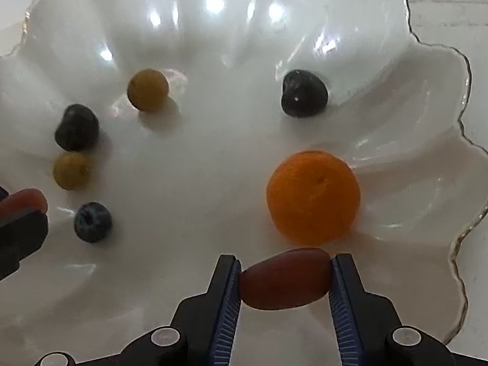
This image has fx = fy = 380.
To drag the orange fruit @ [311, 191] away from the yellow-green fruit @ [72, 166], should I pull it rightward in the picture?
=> yes
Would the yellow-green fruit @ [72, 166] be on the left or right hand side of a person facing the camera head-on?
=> right
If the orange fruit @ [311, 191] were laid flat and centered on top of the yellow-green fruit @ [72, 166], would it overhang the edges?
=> yes
